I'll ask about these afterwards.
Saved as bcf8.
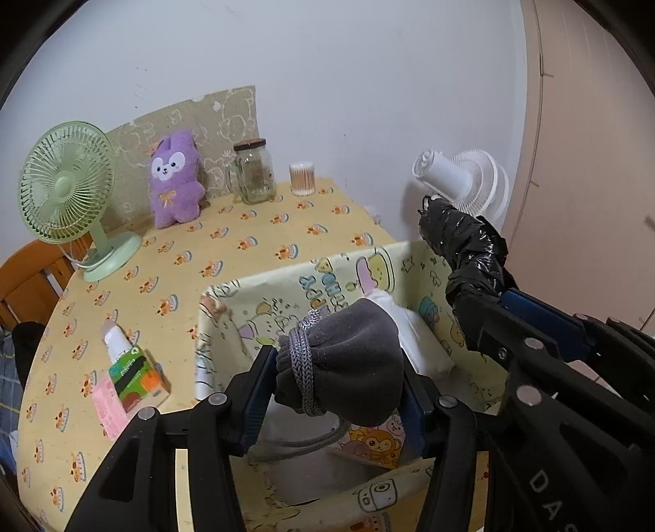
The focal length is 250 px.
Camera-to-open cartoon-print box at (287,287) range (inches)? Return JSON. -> {"answer_in": 7.0}
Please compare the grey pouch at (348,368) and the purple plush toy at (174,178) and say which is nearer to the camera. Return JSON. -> {"answer": "grey pouch"}
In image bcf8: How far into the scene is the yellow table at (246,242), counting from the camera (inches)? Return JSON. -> {"answer_in": 15.8}
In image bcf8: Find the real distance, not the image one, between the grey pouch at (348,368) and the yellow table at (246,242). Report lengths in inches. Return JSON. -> {"answer_in": 14.0}
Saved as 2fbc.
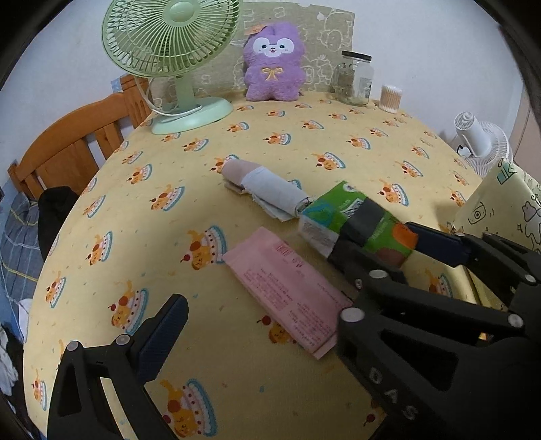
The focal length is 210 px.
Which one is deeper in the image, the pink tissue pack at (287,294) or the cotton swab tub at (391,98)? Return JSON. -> {"answer": "cotton swab tub"}
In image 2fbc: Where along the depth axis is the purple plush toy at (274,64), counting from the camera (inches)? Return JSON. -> {"answer_in": 13.0}
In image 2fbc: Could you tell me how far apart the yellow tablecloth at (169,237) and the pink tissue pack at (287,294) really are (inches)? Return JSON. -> {"answer_in": 4.3}
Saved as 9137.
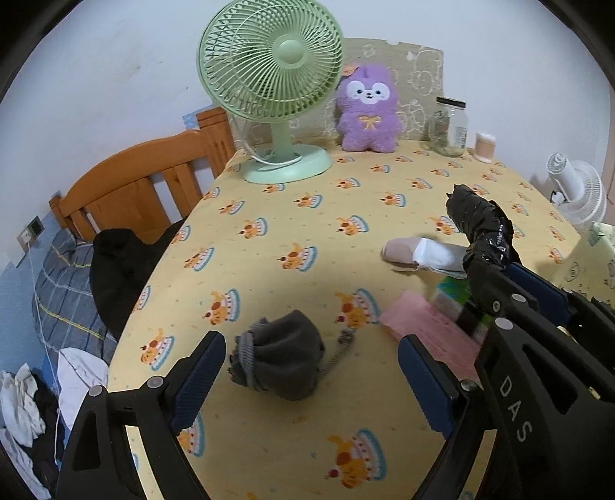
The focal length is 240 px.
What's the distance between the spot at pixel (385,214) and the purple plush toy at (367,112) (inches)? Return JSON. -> {"answer_in": 11.1}
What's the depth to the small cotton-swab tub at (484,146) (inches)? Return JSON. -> {"answer_in": 15.6}
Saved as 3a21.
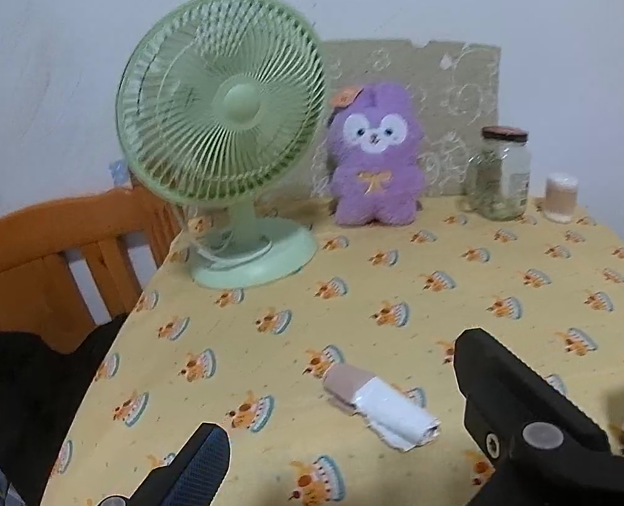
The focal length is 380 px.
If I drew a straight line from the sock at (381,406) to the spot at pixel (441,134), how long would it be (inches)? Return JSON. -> {"answer_in": 19.7}
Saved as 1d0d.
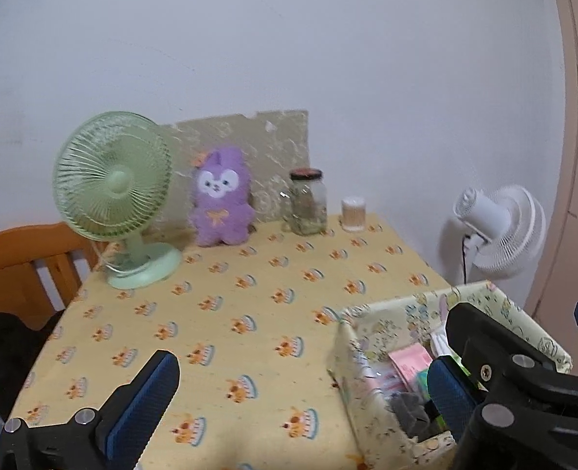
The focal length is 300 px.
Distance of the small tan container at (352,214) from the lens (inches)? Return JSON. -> {"answer_in": 26.7}
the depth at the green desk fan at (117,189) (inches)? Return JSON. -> {"answer_in": 16.2}
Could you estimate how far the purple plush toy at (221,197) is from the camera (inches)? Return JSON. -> {"answer_in": 24.8}
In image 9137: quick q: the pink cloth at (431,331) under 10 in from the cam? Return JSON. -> {"answer": true}
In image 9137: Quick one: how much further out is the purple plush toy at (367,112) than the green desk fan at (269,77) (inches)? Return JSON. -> {"answer_in": 7.0}
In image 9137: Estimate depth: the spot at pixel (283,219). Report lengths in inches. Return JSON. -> {"answer_in": 11.5}
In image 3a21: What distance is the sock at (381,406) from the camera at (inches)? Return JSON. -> {"answer_in": 9.6}
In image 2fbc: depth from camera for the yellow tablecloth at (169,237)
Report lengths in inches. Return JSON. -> {"answer_in": 6.2}
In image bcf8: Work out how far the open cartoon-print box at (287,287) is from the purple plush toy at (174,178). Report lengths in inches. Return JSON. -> {"answer_in": 18.1}
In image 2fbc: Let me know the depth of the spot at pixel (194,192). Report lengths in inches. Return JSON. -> {"answer_in": 7.6}
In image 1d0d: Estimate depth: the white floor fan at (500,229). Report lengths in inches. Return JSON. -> {"answer_in": 26.6}
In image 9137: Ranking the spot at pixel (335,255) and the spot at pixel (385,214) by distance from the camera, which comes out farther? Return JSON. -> {"answer": "spot at pixel (385,214)"}
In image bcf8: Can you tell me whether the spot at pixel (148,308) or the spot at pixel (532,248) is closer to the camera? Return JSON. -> {"answer": "spot at pixel (148,308)"}
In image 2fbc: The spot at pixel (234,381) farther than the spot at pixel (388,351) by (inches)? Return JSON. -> {"answer_in": 2.0}
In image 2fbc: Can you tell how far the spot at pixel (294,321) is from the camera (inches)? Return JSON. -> {"answer_in": 4.3}
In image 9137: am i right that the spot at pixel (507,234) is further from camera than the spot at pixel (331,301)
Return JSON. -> {"answer": false}
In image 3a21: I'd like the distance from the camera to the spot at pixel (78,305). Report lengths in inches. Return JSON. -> {"answer_in": 28.7}
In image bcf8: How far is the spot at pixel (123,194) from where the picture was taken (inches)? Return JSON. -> {"answer_in": 18.3}
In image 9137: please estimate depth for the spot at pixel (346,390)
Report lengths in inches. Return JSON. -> {"answer_in": 5.6}
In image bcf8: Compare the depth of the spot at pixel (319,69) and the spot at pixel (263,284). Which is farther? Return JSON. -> {"answer": "spot at pixel (319,69)"}
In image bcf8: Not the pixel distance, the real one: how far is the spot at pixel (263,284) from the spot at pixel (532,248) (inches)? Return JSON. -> {"answer_in": 45.8}
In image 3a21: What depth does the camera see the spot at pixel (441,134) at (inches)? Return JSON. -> {"answer_in": 23.5}
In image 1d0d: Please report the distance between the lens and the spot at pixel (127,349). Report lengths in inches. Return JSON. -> {"answer_in": 14.4}
